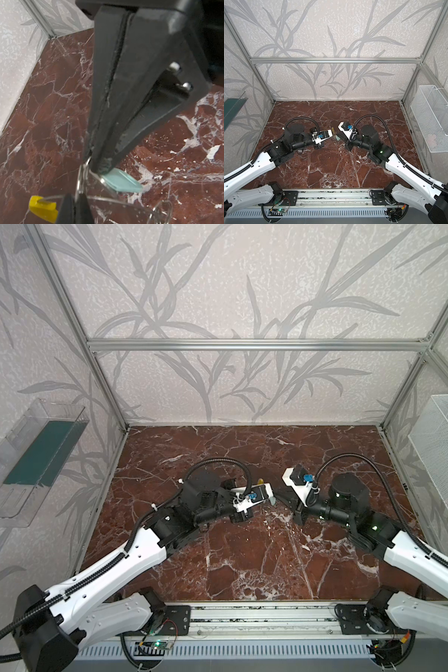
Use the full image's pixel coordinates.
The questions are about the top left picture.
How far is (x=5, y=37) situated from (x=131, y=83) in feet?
2.362

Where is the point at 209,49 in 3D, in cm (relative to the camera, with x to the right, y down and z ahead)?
(4.7, -3.0, 10.9)

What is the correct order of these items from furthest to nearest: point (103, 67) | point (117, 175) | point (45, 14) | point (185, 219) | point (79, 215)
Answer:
point (45, 14), point (185, 219), point (117, 175), point (103, 67), point (79, 215)

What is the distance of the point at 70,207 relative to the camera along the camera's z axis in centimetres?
8.5

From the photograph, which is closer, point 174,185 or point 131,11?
point 131,11

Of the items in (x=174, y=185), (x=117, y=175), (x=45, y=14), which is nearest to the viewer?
(x=117, y=175)

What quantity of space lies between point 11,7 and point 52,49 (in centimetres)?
20.7

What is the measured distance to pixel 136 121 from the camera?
0.407 ft

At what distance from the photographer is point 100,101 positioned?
10.4 cm

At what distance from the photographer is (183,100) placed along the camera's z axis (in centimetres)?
12.3

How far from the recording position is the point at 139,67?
0.294 ft

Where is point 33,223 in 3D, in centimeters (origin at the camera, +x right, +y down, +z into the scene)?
(-16.2, 20.9, 41.7)

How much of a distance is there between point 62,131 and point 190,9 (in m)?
0.462

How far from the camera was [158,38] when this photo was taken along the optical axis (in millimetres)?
84

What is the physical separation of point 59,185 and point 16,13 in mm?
604

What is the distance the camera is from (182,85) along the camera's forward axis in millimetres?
115

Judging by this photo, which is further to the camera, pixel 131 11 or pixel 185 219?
pixel 185 219

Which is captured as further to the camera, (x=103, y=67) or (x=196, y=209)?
(x=196, y=209)

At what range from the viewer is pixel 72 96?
0.560m

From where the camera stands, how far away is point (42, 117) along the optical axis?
1.847 feet

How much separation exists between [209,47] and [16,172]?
20.30 inches

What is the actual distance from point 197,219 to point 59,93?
1.373ft

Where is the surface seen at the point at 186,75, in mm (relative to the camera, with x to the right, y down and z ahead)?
(36, -18, 108)
